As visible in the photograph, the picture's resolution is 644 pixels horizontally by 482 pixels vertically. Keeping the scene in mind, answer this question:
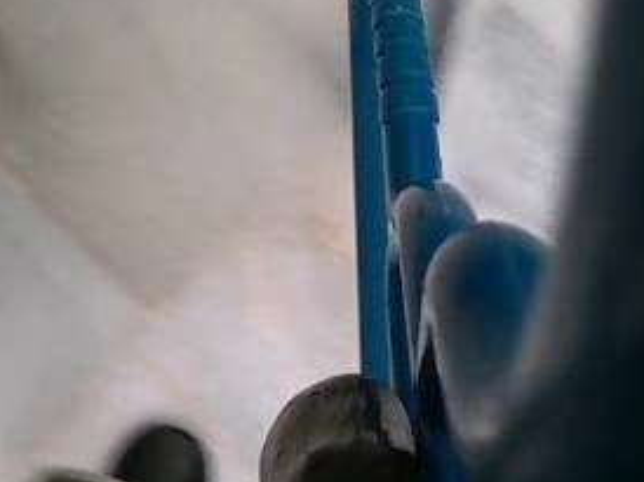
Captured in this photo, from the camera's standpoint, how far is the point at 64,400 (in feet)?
2.062

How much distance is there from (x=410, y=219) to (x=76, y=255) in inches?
22.00

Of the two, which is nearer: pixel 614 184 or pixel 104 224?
pixel 614 184

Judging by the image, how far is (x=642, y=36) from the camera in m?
0.089

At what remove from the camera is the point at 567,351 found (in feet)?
0.285

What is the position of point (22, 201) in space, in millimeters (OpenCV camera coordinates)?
(-206, -27, 649)

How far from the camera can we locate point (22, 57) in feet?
2.190

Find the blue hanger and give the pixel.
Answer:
[388,111]

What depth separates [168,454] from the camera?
59.0 centimetres

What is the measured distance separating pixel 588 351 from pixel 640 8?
0.105ft

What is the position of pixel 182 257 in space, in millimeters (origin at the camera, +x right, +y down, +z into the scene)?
(-96, 12, 648)

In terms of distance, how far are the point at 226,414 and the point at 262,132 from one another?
0.196 meters

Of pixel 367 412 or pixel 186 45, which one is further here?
pixel 186 45

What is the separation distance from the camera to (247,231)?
2.146 feet

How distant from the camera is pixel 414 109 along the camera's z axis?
13.2 centimetres

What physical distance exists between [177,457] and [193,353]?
77 mm

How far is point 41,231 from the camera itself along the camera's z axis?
64.6cm
